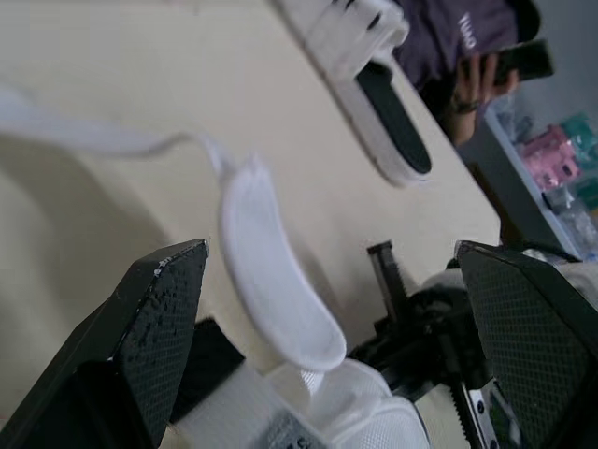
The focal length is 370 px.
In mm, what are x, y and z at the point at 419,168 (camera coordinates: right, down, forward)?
(112, -52, 344)

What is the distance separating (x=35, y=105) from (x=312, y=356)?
140mm

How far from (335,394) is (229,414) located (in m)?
0.053

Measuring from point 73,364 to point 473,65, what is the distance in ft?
2.937

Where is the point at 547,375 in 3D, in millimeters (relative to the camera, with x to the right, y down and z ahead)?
(45, 27, 66)

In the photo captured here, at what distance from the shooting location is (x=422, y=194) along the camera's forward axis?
1.248ft

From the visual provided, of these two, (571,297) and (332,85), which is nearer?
(571,297)

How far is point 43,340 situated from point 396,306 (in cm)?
16.6

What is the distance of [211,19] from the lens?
25.1cm

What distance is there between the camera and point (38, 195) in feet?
0.422

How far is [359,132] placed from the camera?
0.338 m

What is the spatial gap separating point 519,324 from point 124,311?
7.6 cm

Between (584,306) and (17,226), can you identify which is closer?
(584,306)

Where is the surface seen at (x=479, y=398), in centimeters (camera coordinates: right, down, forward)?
(9.3, 9.0, 18.8)

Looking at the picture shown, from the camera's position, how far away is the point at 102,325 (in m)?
0.061

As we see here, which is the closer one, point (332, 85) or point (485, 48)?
point (332, 85)

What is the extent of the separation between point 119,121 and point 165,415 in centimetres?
13.5

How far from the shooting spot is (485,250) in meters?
0.089

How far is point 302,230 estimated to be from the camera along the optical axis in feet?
0.724

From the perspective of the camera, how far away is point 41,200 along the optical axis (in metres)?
0.129

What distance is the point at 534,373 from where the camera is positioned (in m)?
0.069

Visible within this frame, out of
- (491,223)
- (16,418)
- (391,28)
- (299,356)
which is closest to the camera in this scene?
(16,418)

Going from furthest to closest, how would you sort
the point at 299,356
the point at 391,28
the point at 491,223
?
the point at 491,223 → the point at 391,28 → the point at 299,356
